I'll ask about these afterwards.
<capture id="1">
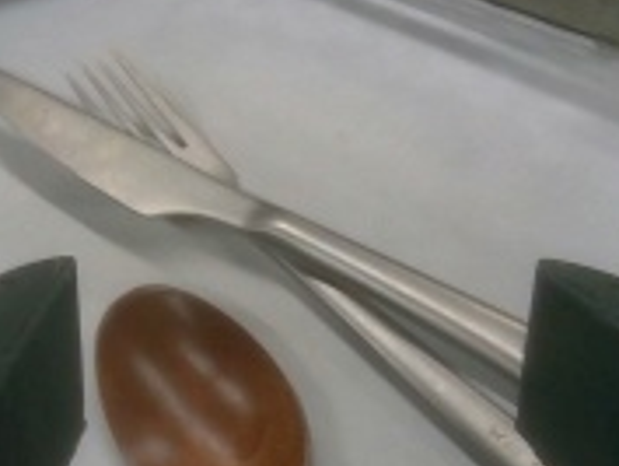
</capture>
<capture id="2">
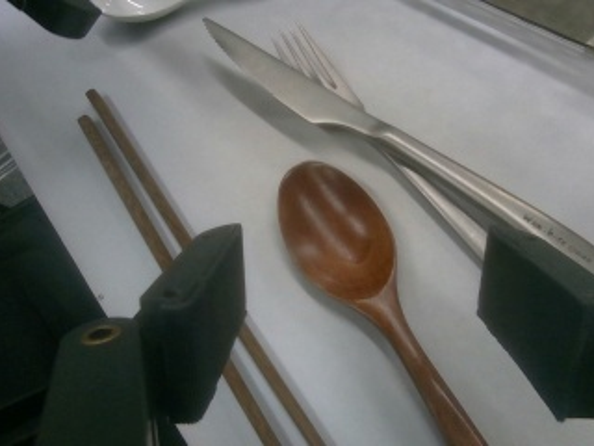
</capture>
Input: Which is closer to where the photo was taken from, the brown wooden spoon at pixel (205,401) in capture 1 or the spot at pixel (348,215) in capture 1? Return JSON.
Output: {"value": "brown wooden spoon at pixel (205,401) in capture 1"}
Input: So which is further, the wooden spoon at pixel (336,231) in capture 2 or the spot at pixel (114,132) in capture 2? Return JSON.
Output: {"value": "spot at pixel (114,132) in capture 2"}
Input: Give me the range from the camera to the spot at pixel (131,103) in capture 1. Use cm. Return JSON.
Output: {"value_cm": 24.8}
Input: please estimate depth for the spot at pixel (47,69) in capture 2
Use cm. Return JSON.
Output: {"value_cm": 27.7}
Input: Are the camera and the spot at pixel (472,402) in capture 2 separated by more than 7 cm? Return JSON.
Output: {"value": true}
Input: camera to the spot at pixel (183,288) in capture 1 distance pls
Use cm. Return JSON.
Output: {"value_cm": 20.7}
